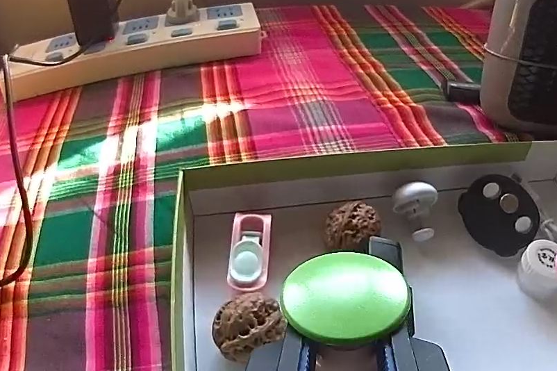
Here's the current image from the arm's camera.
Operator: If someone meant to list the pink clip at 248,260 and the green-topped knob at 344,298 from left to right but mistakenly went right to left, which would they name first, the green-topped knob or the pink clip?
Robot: the green-topped knob
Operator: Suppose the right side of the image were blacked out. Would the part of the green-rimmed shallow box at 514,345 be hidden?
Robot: yes
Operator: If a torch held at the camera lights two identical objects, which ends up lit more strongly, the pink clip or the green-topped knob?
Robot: the green-topped knob
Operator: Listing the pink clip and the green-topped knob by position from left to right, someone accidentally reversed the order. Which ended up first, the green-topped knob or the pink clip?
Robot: the green-topped knob
